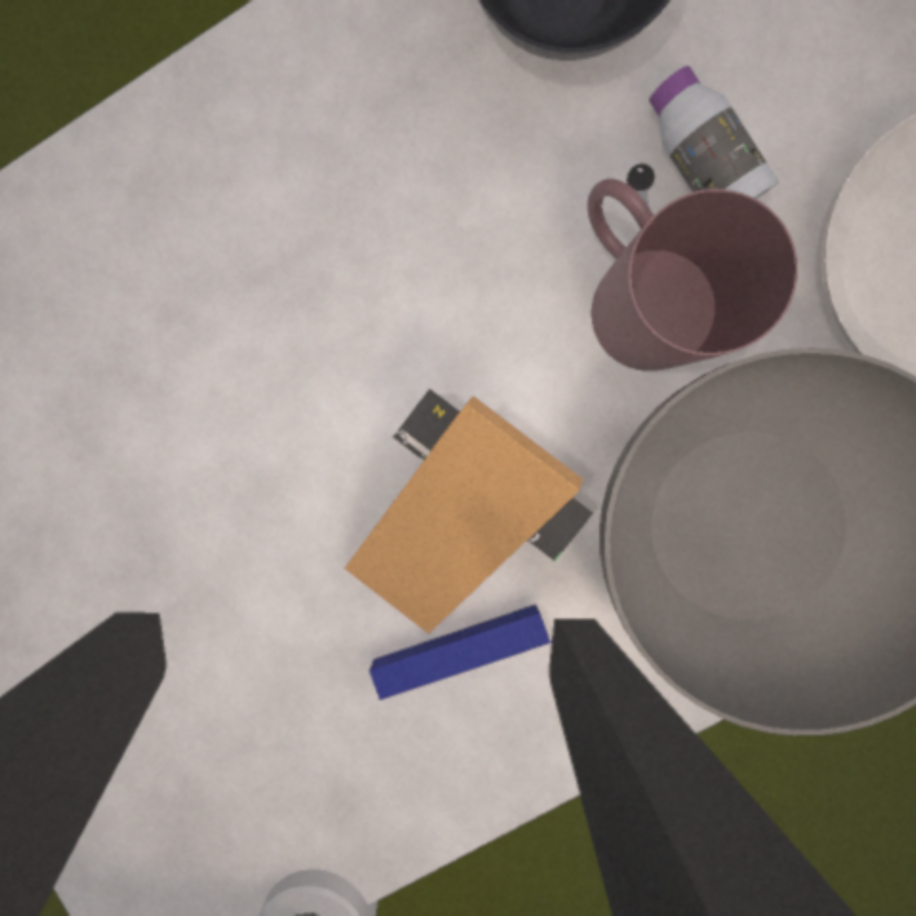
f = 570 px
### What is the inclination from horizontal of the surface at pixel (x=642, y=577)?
33°

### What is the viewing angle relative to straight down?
2°

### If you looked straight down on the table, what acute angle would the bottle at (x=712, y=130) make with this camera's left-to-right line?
58°

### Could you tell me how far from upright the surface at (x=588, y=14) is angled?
89°

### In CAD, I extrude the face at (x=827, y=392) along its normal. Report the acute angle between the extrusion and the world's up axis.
49°

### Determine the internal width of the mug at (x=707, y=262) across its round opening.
89 mm

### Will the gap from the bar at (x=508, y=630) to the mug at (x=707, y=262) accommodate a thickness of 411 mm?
no

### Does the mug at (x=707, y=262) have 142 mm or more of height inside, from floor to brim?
no

